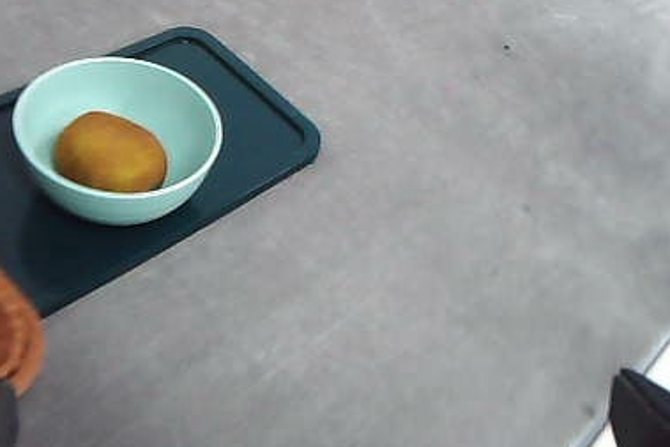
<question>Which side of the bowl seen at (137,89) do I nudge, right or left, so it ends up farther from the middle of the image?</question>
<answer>right</answer>
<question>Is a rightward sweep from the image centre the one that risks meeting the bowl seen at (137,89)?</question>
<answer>no</answer>
